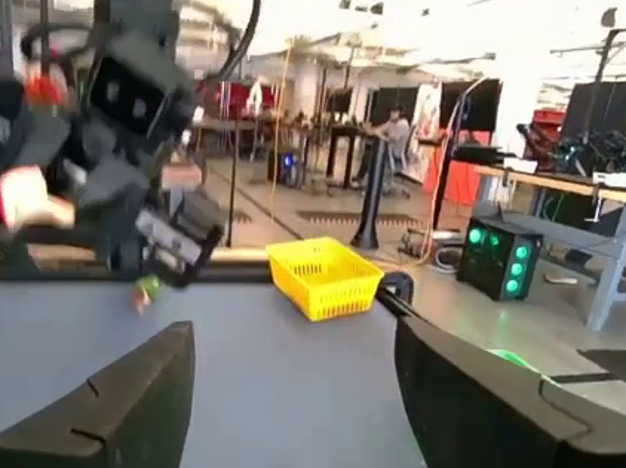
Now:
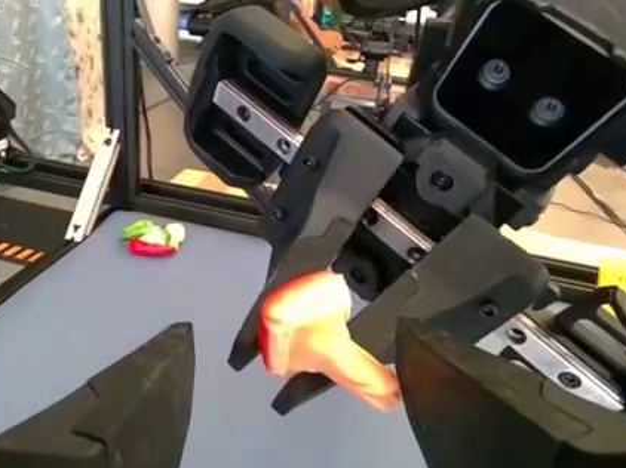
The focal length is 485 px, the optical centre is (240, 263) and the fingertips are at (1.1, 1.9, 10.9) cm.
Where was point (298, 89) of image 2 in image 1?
[8, 92]
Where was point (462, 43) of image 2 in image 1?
[95, 73]
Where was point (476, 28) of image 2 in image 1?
[99, 67]
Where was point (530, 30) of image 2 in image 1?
[120, 69]
